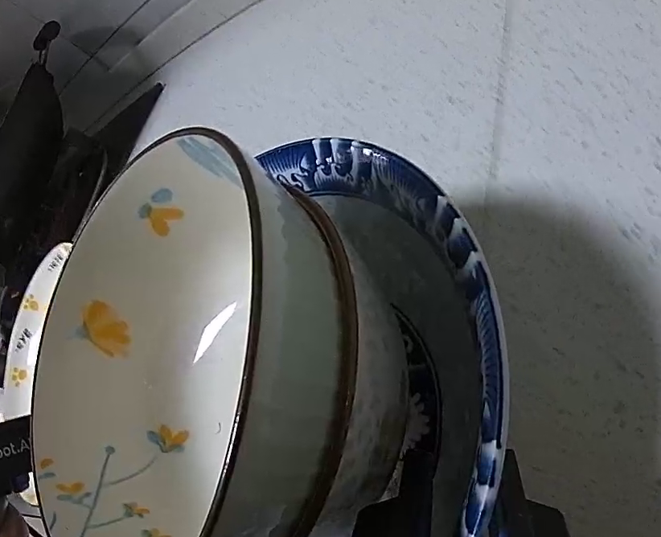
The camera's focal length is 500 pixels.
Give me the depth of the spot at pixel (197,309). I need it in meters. around 0.160 metres
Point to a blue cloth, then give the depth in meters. blue cloth not found
